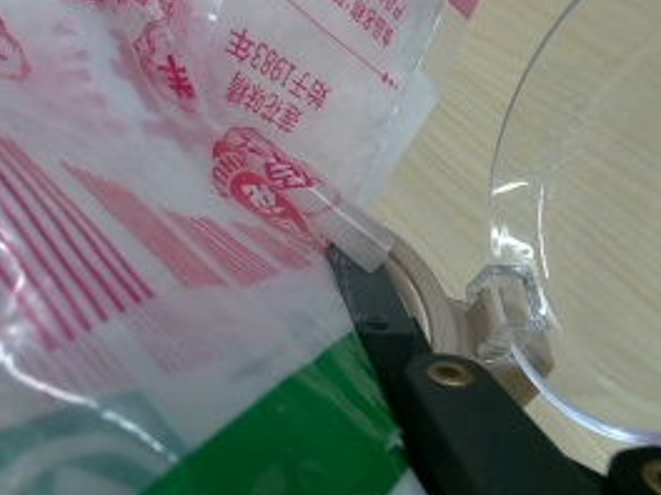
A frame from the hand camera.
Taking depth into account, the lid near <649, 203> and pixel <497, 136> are 80 millimeters apart.
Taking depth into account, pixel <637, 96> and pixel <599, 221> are 102 millimeters apart.
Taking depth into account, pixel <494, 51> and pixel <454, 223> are 140 millimeters apart.
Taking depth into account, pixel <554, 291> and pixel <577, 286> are 10 millimeters apart.
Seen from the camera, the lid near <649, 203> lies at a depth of 283 millimeters.
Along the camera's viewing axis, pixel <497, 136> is 303 millimeters out.
